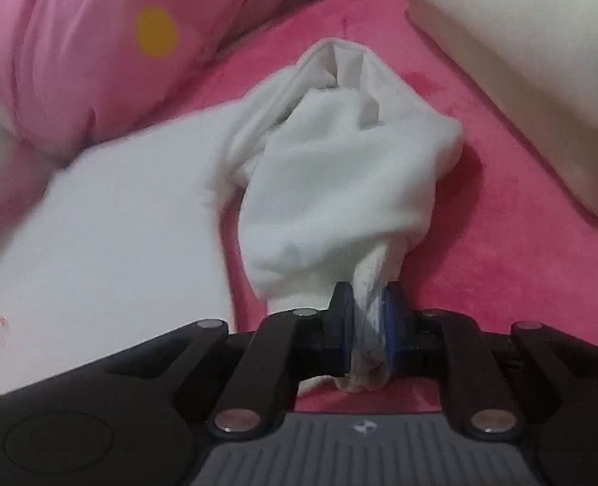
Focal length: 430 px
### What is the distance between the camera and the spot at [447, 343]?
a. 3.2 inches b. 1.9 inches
a

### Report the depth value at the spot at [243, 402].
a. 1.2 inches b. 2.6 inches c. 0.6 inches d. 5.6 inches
b

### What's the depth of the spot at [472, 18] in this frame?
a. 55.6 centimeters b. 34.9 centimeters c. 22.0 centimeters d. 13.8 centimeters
d

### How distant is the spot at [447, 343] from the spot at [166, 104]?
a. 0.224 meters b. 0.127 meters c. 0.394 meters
c

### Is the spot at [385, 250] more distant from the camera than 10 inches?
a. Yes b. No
b

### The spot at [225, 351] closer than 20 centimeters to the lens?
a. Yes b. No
a

